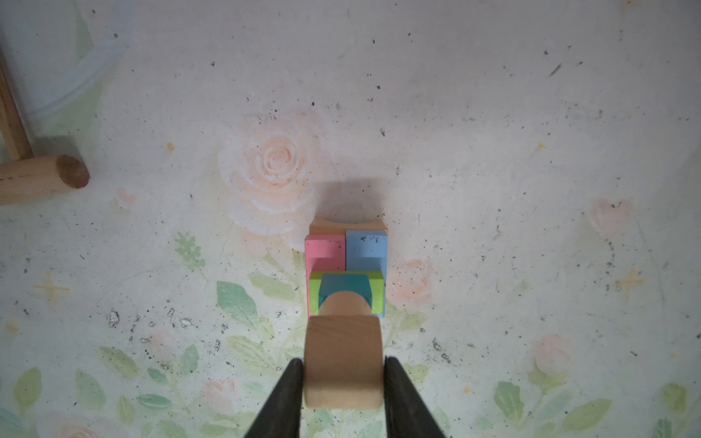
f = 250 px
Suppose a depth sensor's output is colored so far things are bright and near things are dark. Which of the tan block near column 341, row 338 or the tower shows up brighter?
The tower
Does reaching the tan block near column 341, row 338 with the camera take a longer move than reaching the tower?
No
